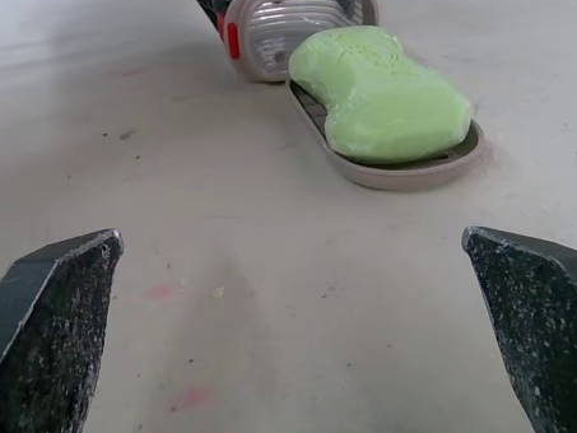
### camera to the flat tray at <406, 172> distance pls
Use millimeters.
166 millimeters

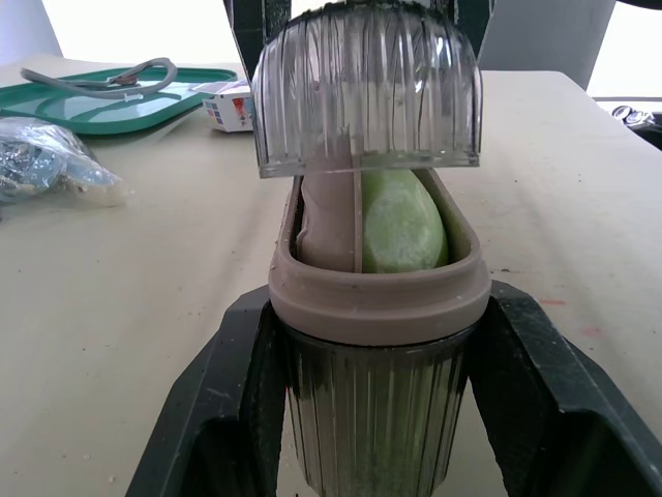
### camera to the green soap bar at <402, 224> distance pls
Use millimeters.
75 millimeters

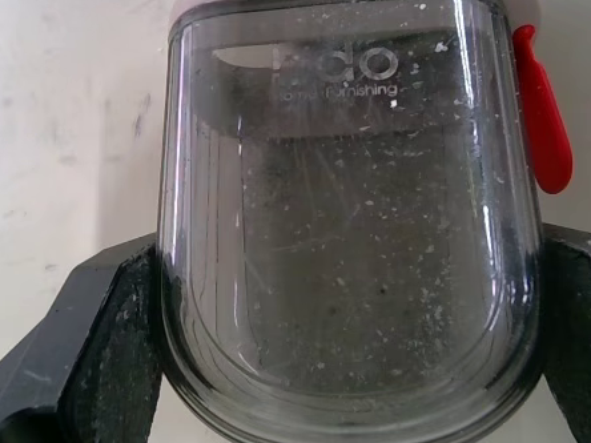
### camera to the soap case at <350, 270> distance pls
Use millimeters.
82 millimeters

